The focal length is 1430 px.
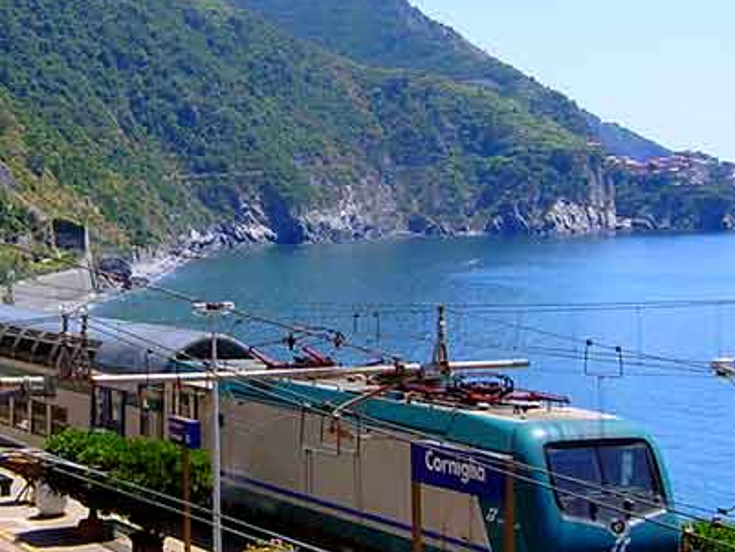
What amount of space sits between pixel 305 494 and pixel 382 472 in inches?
89.8

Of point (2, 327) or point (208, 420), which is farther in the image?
point (2, 327)

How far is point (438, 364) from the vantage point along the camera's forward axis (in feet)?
62.1

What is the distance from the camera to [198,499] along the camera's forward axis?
24551 millimetres

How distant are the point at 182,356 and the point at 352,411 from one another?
5.44 meters

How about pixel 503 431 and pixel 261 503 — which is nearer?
pixel 503 431

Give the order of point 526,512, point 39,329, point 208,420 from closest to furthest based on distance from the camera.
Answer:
point 526,512 < point 208,420 < point 39,329

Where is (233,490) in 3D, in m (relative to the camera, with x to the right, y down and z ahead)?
(-2.42, 3.88, 25.77)

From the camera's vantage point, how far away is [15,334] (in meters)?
32.3

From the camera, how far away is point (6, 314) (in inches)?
1345

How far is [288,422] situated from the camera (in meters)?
24.0

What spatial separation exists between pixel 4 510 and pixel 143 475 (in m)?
4.73

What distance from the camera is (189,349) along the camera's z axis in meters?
26.9

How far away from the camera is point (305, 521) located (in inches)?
938

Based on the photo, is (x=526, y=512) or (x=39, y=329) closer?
(x=526, y=512)

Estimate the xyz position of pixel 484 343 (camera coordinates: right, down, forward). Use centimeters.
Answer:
(560, 327, 6972)

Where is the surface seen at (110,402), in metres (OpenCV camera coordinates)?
(-5.15, 2.55, 28.40)

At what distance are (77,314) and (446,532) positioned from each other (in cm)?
1175

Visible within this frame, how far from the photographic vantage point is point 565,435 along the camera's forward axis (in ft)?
66.2

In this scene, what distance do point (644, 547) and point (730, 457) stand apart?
131ft

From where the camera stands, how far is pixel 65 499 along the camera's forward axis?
2578 centimetres

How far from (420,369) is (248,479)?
725 cm

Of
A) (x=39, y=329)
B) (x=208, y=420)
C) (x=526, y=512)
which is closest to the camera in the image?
(x=526, y=512)
